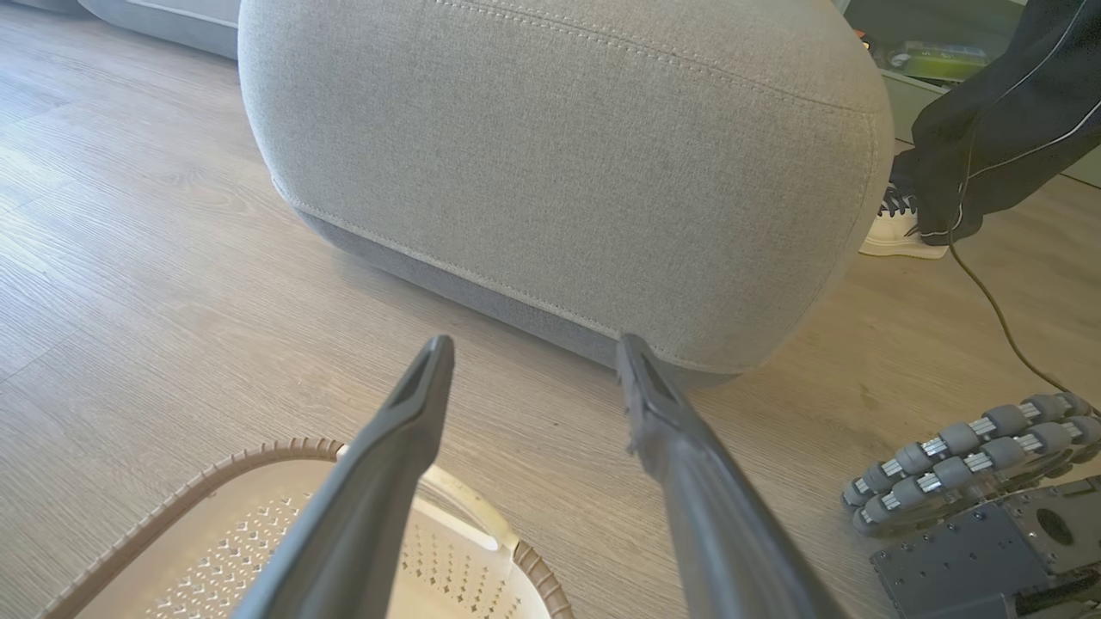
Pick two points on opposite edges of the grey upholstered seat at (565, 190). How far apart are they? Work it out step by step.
Actual span ≈ 55.0 cm
Opposite edges: (280, 190), (881, 190)
Apparent span = 881 − 280 = 601 px
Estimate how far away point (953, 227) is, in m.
0.725
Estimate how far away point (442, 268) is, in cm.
43.1
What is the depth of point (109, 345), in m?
0.425
